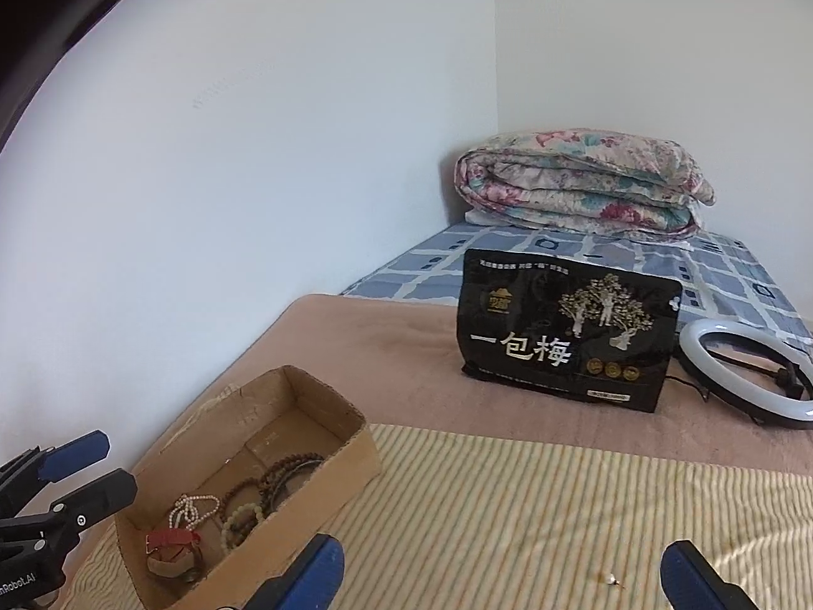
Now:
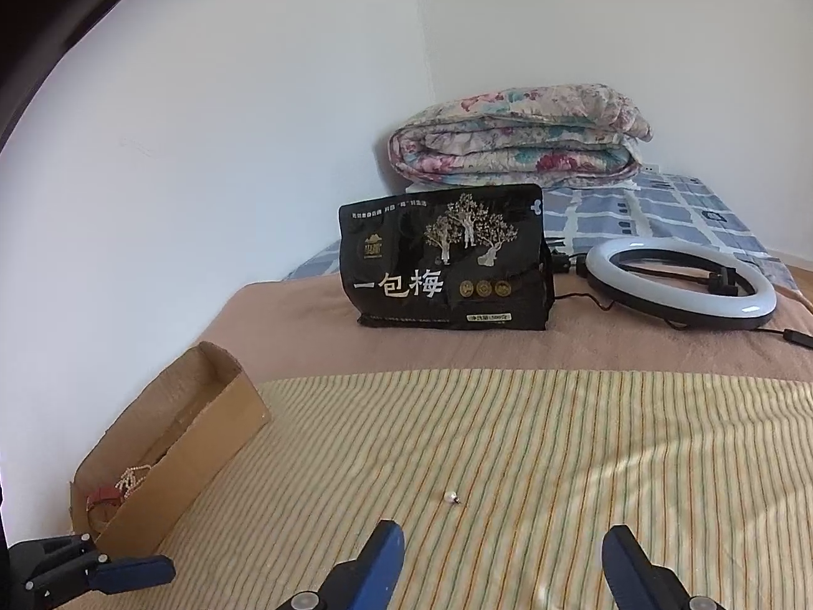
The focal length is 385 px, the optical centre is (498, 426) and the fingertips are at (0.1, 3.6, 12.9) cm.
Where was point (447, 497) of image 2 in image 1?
[606, 579]
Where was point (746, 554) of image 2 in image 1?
out of view
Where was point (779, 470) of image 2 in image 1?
out of view
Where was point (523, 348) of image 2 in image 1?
[640, 431]
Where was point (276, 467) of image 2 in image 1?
[405, 531]
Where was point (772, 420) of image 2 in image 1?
out of view
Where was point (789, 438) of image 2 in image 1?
out of view
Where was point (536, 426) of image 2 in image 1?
[668, 515]
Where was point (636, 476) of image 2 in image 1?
[744, 563]
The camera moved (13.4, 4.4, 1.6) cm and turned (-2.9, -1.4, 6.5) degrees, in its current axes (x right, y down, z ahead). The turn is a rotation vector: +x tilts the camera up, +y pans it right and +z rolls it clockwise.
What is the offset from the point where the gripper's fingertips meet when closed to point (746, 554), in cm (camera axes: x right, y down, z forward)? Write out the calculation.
Same point in image 1: out of view, so can't triangulate
Estimated depth ~ 19.3 cm
Right of the camera ~ 15.4 cm
Down from the camera ~ 7.9 cm
From the fingertips = (right, down, depth) - fingertips = (15.4, 7.9, 19.3) - (0.1, 3.6, 12.9) = (15.3, 4.3, 6.4) cm
Between the fingers? no
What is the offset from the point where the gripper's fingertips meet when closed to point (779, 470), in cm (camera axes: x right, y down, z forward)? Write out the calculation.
Same point in image 1: out of view, so can't triangulate
Estimated depth ~ 22.6 cm
Right of the camera ~ 20.6 cm
Down from the camera ~ 3.2 cm
From the fingertips = (right, down, depth) - fingertips = (20.6, 3.2, 22.6) - (0.1, 3.6, 12.9) = (20.5, -0.4, 9.7) cm
Between the fingers? no
